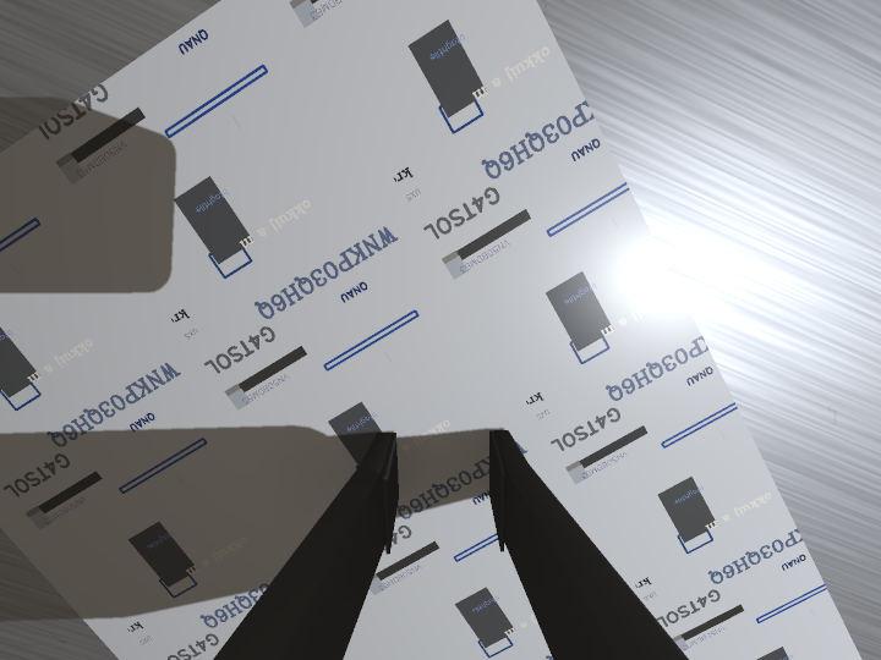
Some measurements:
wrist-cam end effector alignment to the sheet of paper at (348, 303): Left: 2.7 cm, up: 4.8 cm.
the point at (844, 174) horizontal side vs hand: Right.
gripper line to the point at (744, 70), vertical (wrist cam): Up: 10.9 cm.
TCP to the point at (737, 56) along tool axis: 0.5 cm.
